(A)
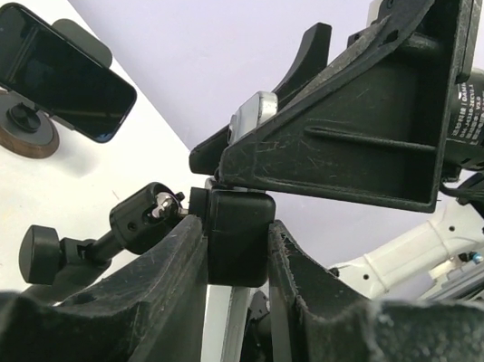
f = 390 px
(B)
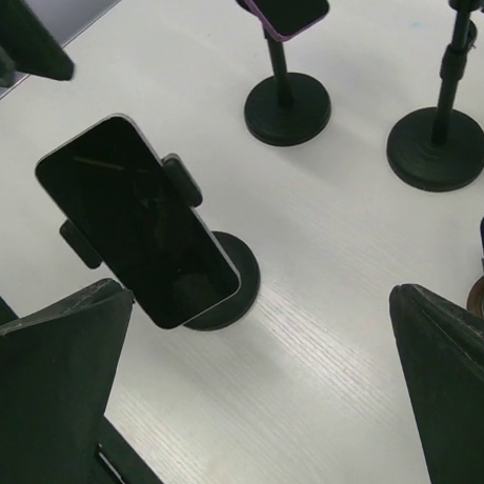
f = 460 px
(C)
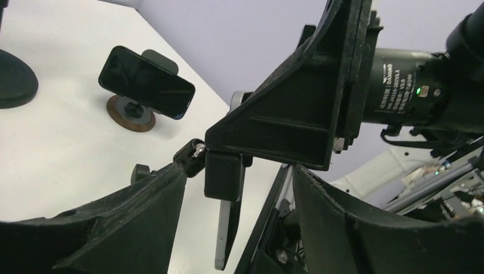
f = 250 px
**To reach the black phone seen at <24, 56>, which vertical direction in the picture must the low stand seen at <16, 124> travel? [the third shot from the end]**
up

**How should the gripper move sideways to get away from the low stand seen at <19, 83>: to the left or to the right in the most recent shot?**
right

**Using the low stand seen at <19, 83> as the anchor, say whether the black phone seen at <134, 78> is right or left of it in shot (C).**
right

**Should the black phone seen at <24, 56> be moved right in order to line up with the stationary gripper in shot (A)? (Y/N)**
Y

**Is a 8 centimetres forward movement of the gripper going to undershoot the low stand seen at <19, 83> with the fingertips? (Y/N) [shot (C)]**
Y

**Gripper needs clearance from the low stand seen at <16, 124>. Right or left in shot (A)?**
right

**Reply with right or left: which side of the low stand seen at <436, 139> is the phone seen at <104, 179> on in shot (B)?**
left

